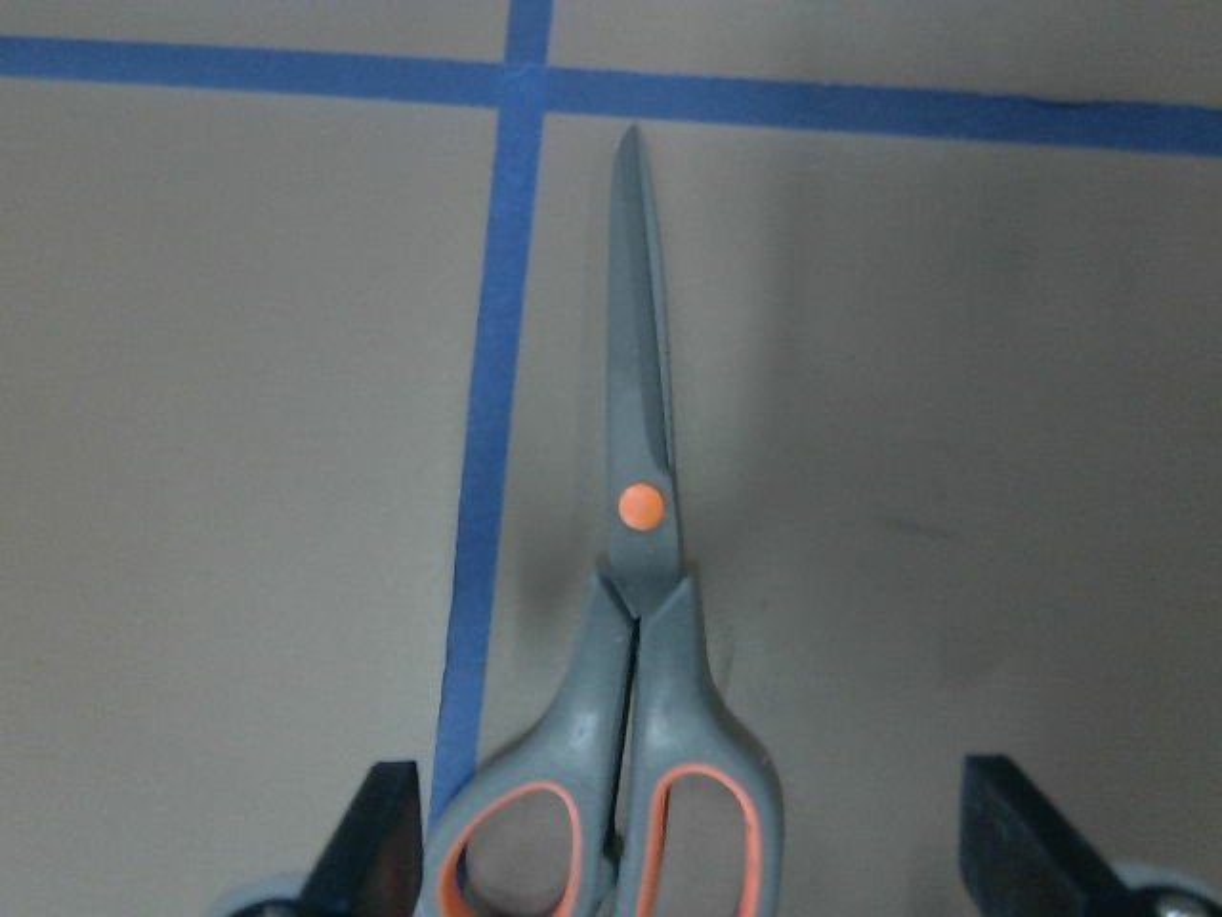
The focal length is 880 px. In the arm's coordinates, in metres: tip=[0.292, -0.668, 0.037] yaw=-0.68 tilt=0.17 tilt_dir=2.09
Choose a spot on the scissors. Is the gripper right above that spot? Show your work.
Scissors: at (638, 650)
Going straight down, the gripper lands at: (696, 719)
Offset right in the picture ≈ -0.013 m
Offset up in the picture ≈ 0.014 m
Picture right, in the arm's axes = (cos(yaw), sin(yaw)) = (cos(-0.68), sin(-0.68)) = (0.778, -0.629)
Picture up, in the arm's axes = (-sin(yaw), cos(yaw)) = (0.629, 0.778)
Move = offset right × picture right + offset up × picture up = -0.013 × (0.778, -0.629) + 0.014 × (0.629, 0.778) = (-0.001, 0.019) m
New position = tip + move = (0.292, -0.668) + (-0.001, 0.019) = (0.291, -0.649) m
Length of the move = √((-0.001)² + 0.019²) = 0.019 m
Lined up (within 0.02 m)? 0.019 < 0.02, so yes
